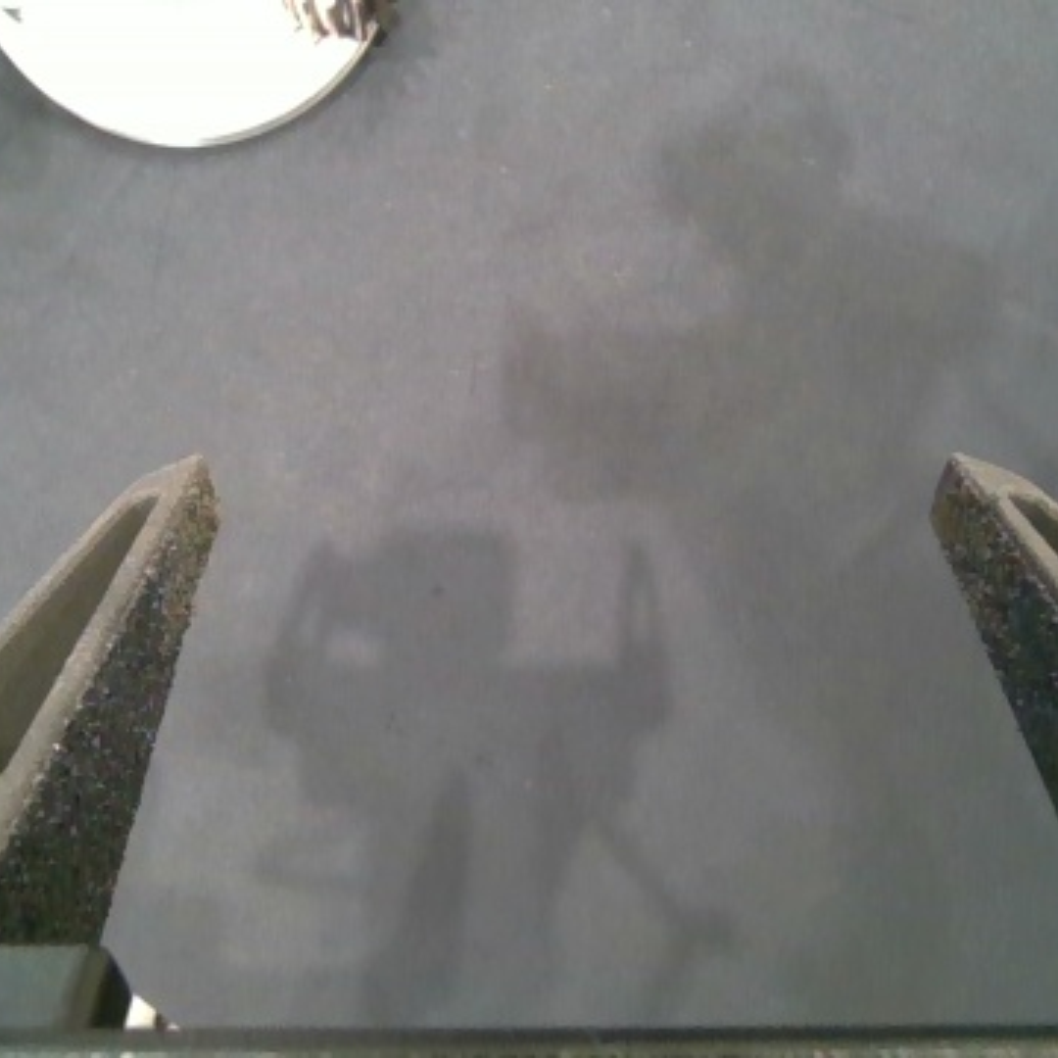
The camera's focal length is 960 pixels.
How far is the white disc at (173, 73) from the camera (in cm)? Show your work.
Real size: about 10.3 cm
Edge pixels: (22, 73), (348, 73)
Size in the image = 348 - 22 = 326 px
Distance = focal length * real size / size in the image = 960 * 10.3 / 326 = 30.3 cm
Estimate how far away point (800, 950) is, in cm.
31.8
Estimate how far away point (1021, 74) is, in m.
0.319
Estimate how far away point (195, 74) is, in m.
0.302
